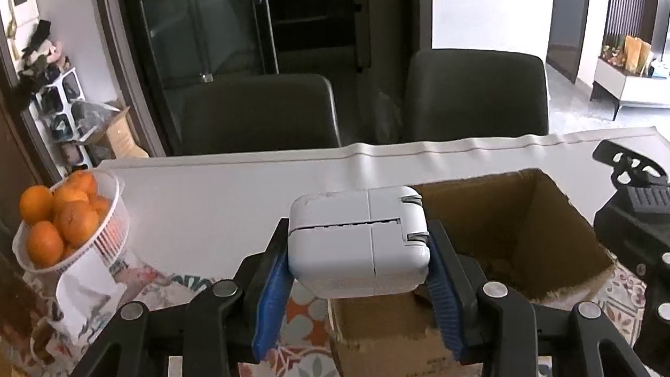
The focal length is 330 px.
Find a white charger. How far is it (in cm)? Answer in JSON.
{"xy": [358, 243], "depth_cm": 9.4}
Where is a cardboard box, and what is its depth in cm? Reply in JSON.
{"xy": [530, 241], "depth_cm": 33.8}
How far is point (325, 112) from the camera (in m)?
0.664
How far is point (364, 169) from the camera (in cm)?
58.4
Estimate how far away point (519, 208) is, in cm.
33.0
